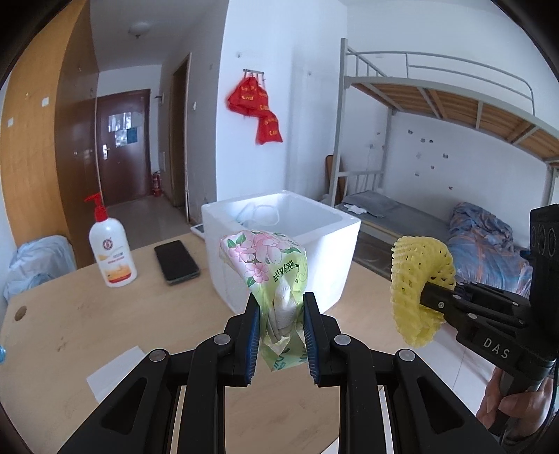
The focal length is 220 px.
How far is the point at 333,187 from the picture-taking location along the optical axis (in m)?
1.561

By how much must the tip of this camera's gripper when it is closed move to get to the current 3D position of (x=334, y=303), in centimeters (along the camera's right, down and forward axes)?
(9.4, 7.1, 22.9)

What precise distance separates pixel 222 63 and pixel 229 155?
78.6cm

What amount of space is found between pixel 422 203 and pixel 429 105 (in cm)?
102.6

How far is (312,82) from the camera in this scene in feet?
5.717

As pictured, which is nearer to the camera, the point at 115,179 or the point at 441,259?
the point at 441,259

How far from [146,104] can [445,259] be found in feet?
14.096

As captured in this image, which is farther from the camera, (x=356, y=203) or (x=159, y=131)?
(x=159, y=131)

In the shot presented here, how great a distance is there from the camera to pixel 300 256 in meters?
0.116

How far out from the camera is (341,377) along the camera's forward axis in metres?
0.065

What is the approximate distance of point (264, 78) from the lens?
1.428 meters

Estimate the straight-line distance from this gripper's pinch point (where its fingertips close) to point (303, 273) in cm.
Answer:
2.7

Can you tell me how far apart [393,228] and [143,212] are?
3.185 metres

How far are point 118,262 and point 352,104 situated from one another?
8.702 feet

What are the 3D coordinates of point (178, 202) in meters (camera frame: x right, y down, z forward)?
(-1.482, -0.582, 2.811)

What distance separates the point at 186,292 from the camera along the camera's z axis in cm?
37.4

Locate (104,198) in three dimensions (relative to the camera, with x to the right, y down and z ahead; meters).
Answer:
(-3.142, -0.792, 2.826)

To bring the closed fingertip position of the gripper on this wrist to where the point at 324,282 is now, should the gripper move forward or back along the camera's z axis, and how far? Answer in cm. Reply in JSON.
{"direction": "forward", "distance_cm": 16.6}

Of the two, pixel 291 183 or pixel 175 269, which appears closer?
pixel 175 269

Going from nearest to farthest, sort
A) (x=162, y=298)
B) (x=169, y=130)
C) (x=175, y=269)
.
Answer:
(x=162, y=298)
(x=175, y=269)
(x=169, y=130)

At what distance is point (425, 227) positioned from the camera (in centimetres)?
145.5

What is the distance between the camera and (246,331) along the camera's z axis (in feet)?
0.279

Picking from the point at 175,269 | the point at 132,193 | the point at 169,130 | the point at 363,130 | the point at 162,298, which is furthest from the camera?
the point at 132,193

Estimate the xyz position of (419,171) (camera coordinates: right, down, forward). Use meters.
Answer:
(1.420, -0.730, 1.787)

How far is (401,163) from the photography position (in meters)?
1.909

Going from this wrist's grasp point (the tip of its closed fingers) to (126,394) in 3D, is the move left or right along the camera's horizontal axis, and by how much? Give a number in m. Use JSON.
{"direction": "left", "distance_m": 0.050}

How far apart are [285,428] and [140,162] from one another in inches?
164.80
